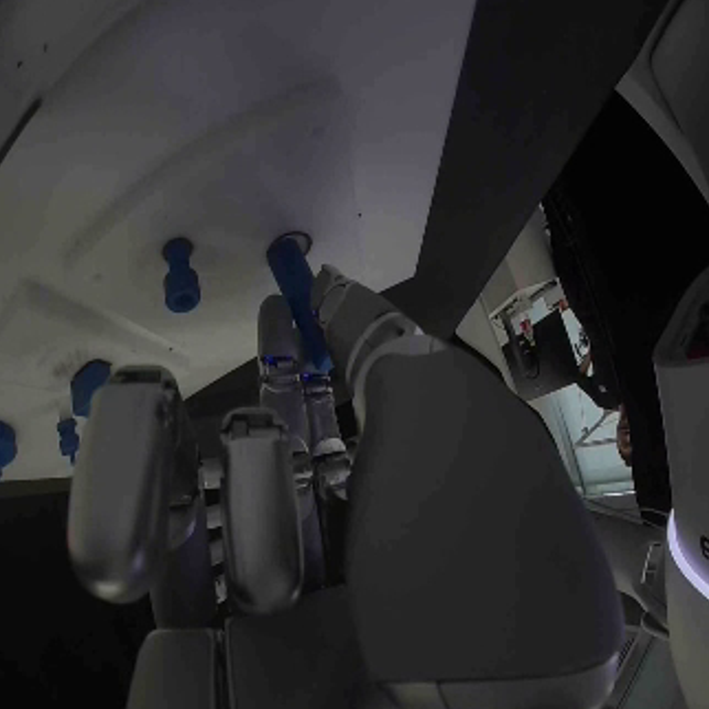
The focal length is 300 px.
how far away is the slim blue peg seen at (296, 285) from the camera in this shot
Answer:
Looking through the camera, the slim blue peg seen at (296, 285) is about 13.6 centimeters away.
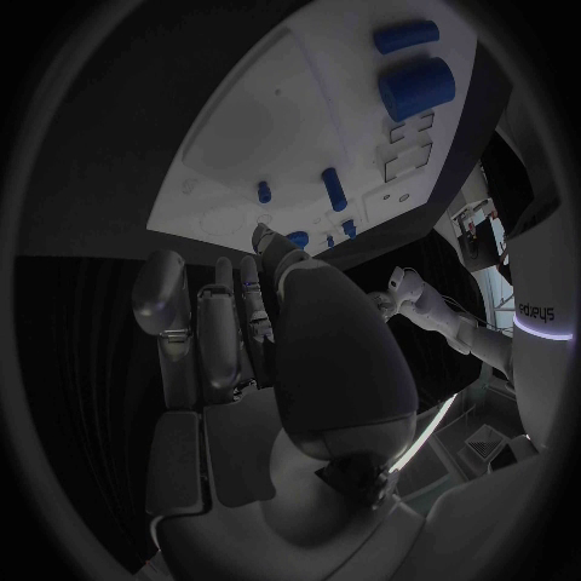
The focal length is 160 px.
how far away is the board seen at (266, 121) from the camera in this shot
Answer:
Looking through the camera, the board seen at (266, 121) is about 9.2 centimeters away.
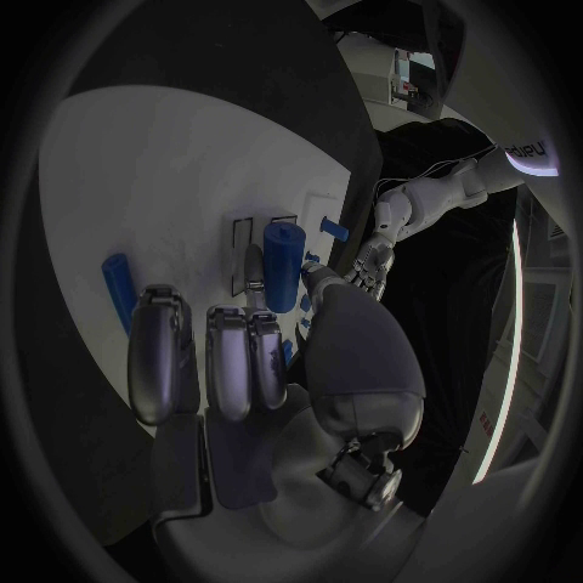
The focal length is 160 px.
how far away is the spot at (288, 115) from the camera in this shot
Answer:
Looking through the camera, the spot at (288, 115) is about 11.9 centimeters away.
